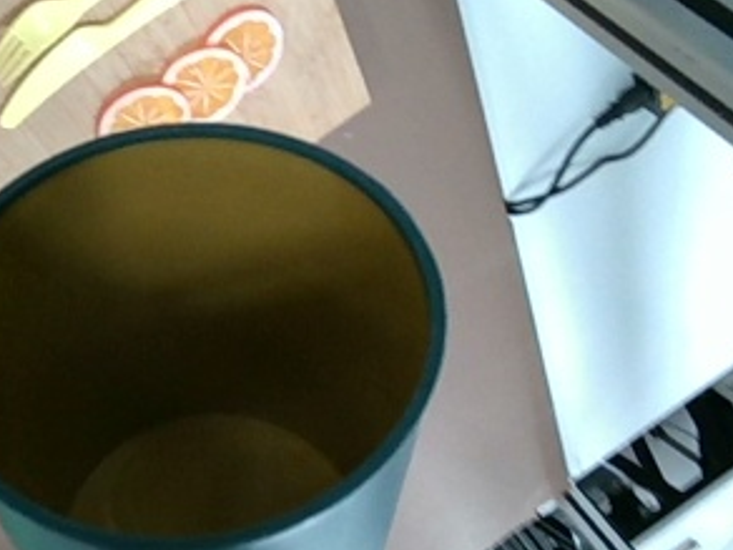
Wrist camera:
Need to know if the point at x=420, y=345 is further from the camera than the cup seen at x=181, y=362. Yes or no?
no
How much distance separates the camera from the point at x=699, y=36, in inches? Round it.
16
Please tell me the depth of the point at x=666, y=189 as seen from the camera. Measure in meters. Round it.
1.08
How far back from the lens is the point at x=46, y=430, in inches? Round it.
7
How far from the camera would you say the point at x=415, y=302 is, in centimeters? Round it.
15
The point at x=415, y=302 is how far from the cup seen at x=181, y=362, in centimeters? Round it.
6
